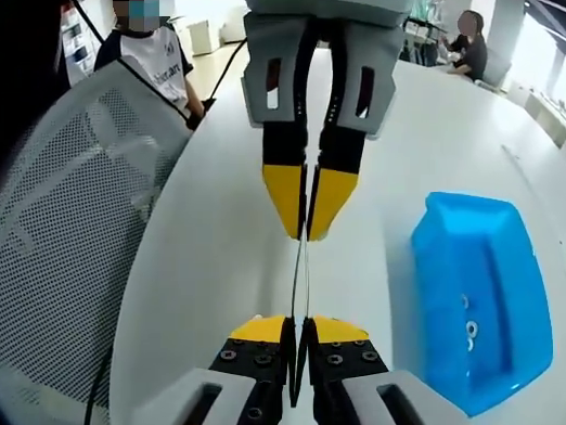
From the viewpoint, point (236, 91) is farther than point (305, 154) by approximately 26.3 centimeters.
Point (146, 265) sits 18.1 centimeters from the camera.
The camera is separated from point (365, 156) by 25.4 centimeters.
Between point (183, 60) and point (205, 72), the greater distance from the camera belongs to point (205, 72).
